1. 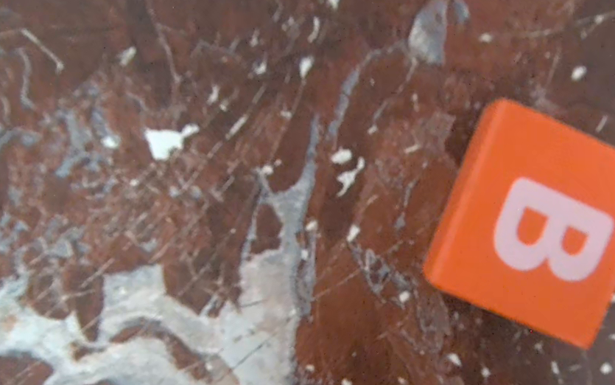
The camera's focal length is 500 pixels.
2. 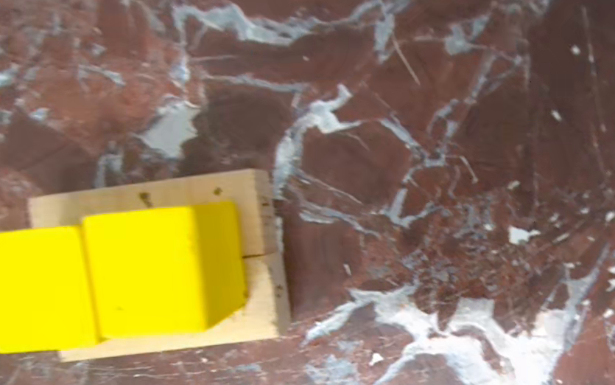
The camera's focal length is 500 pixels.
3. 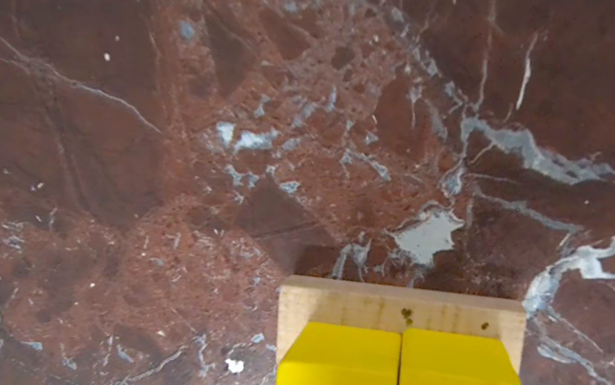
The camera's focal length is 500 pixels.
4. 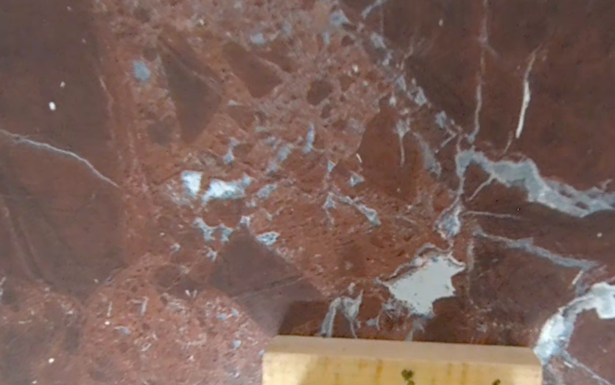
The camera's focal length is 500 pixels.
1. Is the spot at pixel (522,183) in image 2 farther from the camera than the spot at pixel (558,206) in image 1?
Yes
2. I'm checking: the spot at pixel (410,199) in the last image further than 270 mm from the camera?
No
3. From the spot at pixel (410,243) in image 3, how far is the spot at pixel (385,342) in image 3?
34 mm
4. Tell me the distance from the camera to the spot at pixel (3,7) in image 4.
157 mm
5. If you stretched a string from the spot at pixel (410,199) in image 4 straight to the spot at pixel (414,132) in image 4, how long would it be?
17 mm
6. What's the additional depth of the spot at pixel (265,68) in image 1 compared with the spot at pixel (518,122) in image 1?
21 mm
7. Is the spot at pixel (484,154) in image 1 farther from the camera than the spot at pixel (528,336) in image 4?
No
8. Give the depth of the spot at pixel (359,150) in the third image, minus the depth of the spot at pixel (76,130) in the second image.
-30 mm
